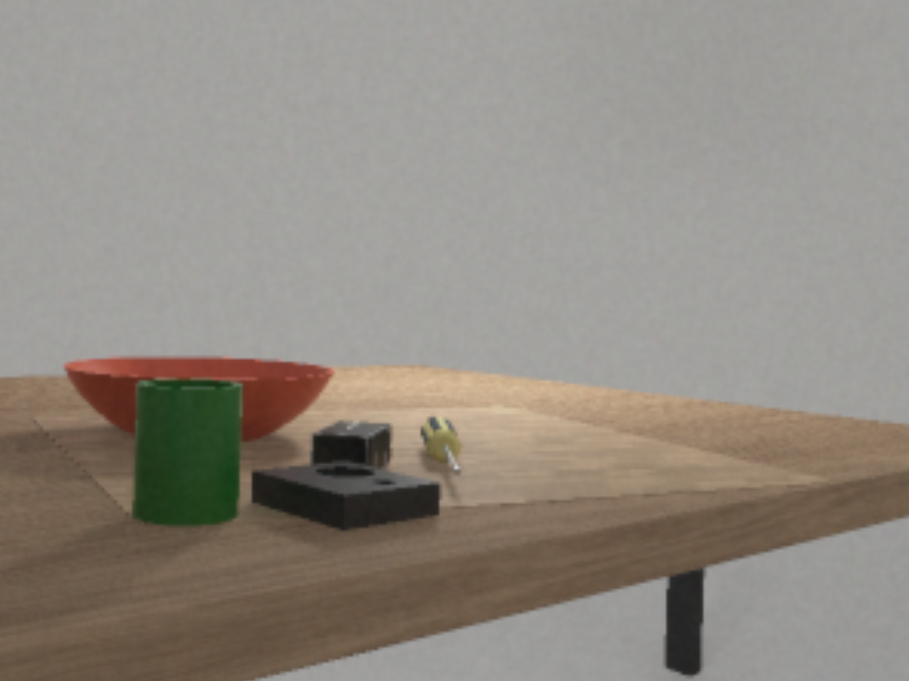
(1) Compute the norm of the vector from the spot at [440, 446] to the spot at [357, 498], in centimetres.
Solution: 17.5 centimeters
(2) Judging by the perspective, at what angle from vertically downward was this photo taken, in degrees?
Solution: 87°
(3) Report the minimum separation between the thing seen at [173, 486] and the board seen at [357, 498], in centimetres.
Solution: 1.6 centimeters
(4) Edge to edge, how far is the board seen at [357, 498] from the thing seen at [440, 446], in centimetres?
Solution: 4.3 centimeters
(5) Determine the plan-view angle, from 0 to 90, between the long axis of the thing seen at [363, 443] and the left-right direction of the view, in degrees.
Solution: 82°
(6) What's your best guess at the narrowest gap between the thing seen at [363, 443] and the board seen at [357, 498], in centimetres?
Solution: 3.0 centimeters
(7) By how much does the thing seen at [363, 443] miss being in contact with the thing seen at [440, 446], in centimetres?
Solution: 2.1 centimeters
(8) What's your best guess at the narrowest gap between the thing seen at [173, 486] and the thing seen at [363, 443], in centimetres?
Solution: 8.9 centimeters
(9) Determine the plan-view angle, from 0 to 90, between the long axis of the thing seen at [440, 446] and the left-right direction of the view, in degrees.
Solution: 85°
